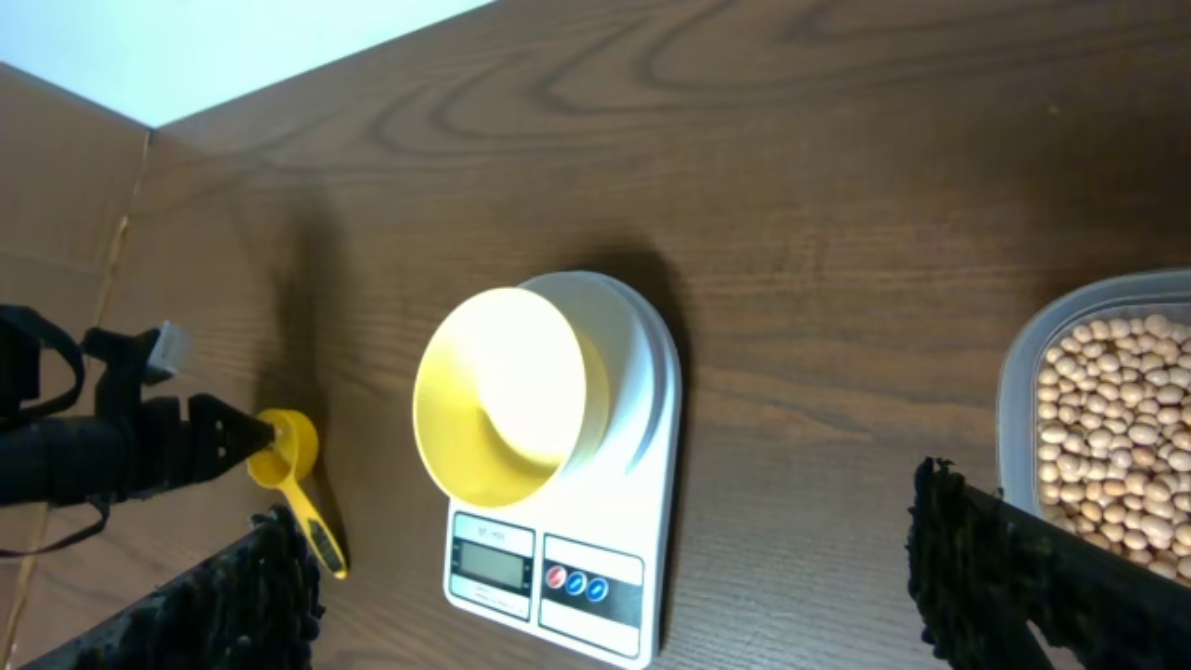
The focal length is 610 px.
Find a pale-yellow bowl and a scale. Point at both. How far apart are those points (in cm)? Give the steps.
Pale-yellow bowl: at (510, 388), depth ~ 36.8 cm
Scale: at (555, 559), depth ~ 35.5 cm
Offset across the image ~ 10.3 cm
Depth offset = 36.8 - 35.5 = 1.3 cm
Distance = sqrt(offset across the image**2 + depth offset**2) = sqrt(10.3**2 + 1.3**2) = 10.4 cm
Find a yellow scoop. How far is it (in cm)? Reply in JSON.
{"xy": [280, 466], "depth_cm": 49.8}
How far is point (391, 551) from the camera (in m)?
0.451
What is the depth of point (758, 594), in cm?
31.2
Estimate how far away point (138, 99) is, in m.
0.788
